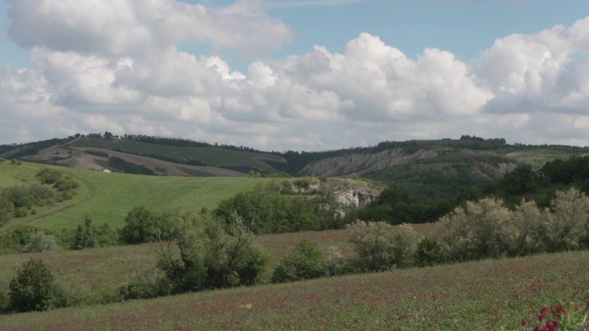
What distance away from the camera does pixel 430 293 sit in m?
24.8

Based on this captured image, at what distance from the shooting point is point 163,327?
26.8m

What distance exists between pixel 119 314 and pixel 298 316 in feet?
54.9

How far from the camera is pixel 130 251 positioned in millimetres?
70574

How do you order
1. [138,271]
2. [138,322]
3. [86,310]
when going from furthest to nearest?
[138,271] > [86,310] > [138,322]

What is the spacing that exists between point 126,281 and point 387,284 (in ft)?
95.7

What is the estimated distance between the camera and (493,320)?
50.5 feet

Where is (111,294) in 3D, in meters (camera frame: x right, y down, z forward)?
(-13.98, 9.97, 48.83)

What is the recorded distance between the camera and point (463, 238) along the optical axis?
4472 cm

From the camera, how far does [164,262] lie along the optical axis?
4815 centimetres

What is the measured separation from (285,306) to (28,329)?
14.5m

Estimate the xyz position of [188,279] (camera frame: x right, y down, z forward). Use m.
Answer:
(-8.01, 8.70, 47.78)

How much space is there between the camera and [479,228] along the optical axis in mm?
44312

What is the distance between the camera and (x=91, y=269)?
60.8 metres

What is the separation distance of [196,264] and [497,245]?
22.5 meters

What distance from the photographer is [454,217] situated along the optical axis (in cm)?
4586

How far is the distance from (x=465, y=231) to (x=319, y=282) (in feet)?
40.2

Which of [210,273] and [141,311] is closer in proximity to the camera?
[141,311]

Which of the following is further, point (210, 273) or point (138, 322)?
point (210, 273)

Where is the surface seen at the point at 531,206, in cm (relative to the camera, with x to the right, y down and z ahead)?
(1740, 298, 4422)

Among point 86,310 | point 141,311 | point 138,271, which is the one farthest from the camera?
point 138,271

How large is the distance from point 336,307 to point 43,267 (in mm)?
30605

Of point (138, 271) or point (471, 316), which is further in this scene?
point (138, 271)
